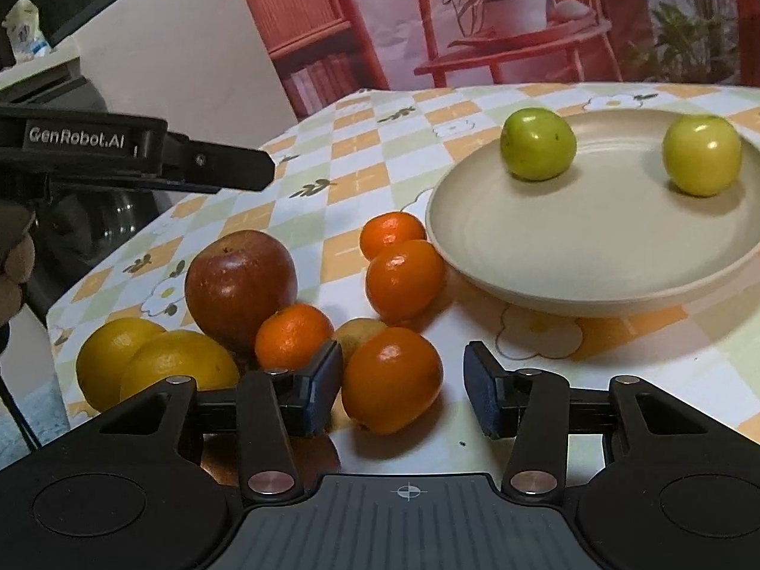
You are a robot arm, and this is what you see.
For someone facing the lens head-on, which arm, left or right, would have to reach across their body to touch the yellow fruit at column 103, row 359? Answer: left
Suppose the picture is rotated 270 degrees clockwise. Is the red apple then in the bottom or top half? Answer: bottom
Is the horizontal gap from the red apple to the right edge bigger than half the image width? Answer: yes
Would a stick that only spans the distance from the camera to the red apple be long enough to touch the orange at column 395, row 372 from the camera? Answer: yes
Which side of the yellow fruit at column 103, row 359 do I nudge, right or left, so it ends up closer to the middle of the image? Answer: left
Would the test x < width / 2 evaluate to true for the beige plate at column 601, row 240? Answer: no
